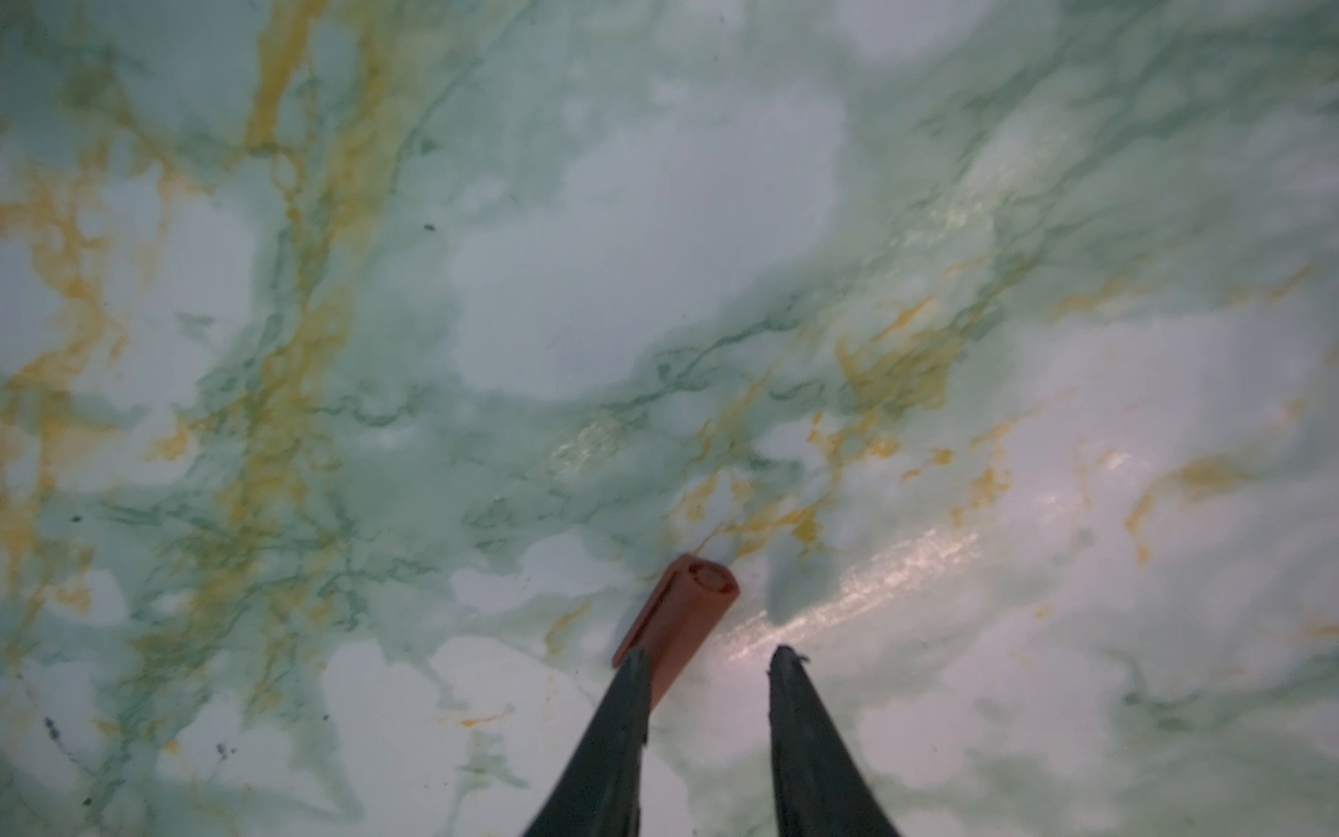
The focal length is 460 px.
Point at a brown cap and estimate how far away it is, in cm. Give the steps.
Pixel: (689, 616)
Endpoints: (645, 605), (700, 646)
Apparent size = √((700 − 645)² + (646 − 605)²) = 69 px
True size ≈ 1.4 cm
Depth = focal length × true size ÷ apparent size = 460 × 1.4 ÷ 69 = 9.3 cm
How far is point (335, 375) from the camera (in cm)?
10.1
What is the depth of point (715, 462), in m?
0.097
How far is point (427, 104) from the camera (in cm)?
8.5
